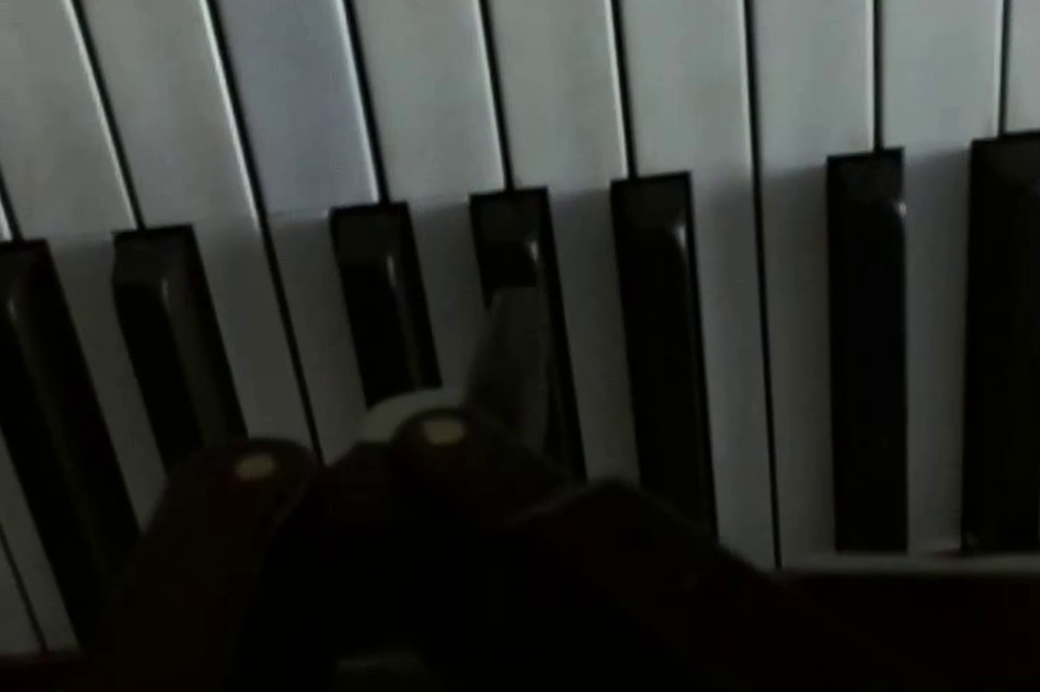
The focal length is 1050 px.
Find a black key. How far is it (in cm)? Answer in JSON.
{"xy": [869, 173], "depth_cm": 20.0}
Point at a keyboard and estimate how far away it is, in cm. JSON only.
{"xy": [843, 52], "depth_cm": 19.5}
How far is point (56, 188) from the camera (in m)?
0.198
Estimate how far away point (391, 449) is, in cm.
11.4
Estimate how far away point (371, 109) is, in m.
0.196
